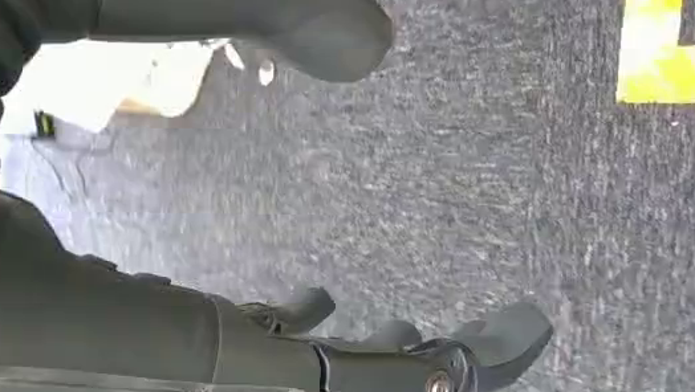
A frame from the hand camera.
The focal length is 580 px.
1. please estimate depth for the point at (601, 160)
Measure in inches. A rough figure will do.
24 inches
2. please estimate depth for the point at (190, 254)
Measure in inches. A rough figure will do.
45 inches
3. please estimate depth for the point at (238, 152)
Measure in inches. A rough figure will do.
42 inches
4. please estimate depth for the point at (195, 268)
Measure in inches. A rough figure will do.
45 inches
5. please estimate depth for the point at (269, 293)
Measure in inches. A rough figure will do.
39 inches
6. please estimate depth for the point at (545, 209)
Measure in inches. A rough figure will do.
26 inches
